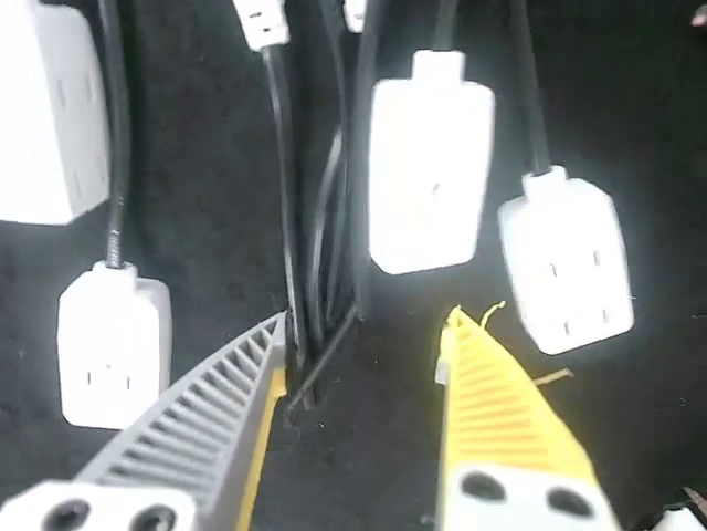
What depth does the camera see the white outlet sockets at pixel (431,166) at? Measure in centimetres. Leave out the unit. 12.7
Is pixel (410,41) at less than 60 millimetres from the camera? nope
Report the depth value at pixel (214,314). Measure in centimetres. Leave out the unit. 17.0
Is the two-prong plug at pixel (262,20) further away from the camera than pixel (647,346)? nope
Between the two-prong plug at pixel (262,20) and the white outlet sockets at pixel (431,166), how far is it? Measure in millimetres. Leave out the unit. 55
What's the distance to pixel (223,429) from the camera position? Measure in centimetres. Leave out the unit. 9.0
